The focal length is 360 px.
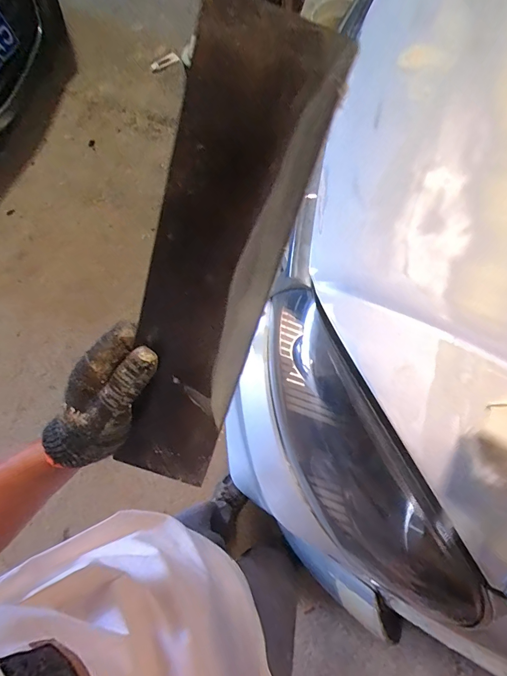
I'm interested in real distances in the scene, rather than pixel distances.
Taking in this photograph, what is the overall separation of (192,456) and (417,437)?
223 mm

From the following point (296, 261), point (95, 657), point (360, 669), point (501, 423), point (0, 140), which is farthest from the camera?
point (360, 669)

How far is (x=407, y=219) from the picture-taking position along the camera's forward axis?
395mm

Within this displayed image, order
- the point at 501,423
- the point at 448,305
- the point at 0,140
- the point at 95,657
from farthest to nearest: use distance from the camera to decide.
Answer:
the point at 0,140 → the point at 448,305 → the point at 501,423 → the point at 95,657

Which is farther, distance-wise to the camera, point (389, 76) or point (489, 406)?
point (389, 76)

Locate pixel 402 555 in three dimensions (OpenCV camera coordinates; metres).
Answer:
(0.177, 0.257, 0.425)

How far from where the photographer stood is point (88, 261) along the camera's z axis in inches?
51.74

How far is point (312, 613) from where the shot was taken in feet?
3.903

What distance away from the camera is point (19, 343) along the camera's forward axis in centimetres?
120.7

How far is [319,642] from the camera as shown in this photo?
1161 mm

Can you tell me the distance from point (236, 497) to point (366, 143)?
3.654 ft

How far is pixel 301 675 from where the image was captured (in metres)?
1.144

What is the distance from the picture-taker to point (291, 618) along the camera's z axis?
2.343ft

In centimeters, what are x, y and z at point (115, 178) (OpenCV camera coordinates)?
(-48.6, -56.9, 128.2)

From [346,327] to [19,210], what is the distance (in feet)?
3.563

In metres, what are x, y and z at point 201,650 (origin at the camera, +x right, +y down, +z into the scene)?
(-0.044, 0.275, 0.330)

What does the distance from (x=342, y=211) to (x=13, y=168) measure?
897mm

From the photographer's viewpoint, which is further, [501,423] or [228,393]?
[501,423]

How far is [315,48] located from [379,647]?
61.79 inches

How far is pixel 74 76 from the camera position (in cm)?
90.9

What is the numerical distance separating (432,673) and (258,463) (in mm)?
1228

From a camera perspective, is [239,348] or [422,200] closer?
[239,348]

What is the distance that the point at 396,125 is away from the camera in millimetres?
421
